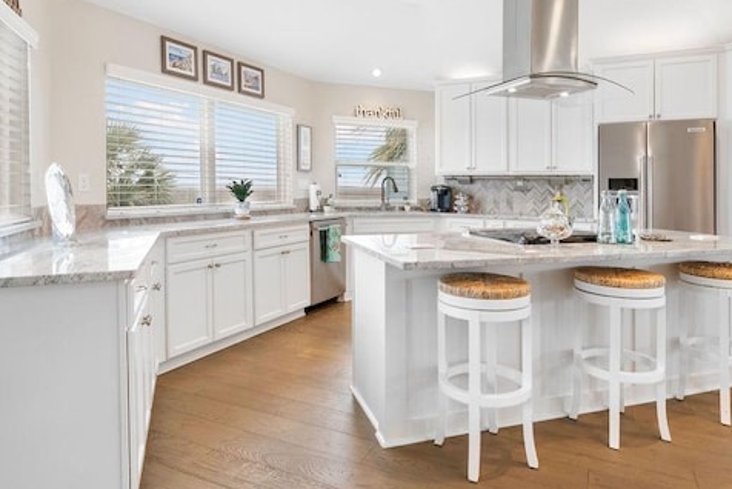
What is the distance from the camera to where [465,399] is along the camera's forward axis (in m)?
2.07

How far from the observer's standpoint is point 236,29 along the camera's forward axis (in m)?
4.00

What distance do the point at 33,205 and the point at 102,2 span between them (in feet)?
4.70

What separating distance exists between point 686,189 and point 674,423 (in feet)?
8.09

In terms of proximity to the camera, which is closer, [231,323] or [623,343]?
[623,343]

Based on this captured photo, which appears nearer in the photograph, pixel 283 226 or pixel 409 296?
pixel 409 296

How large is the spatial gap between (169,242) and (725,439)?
10.4ft

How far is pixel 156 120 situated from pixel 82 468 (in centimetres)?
285

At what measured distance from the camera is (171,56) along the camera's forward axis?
12.9 feet

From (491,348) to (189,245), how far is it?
2.06m

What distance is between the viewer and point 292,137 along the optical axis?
17.3 ft

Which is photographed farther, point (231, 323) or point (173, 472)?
point (231, 323)

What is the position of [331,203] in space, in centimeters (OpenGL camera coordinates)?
(-37, 45, -564)

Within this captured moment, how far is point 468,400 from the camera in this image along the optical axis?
206cm

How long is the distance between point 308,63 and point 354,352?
10.5 ft

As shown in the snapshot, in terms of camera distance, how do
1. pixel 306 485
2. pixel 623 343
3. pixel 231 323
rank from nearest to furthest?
pixel 306 485 → pixel 623 343 → pixel 231 323

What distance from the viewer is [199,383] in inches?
124

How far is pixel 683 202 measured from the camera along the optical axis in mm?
4213

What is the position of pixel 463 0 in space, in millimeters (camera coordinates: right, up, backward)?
(832, 2073, -4244)

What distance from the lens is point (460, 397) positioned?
2.09 m

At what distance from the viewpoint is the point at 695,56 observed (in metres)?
4.21

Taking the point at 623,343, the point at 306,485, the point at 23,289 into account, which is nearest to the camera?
the point at 23,289

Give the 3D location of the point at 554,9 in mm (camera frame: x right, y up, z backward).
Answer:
(1022, 1272, -2684)
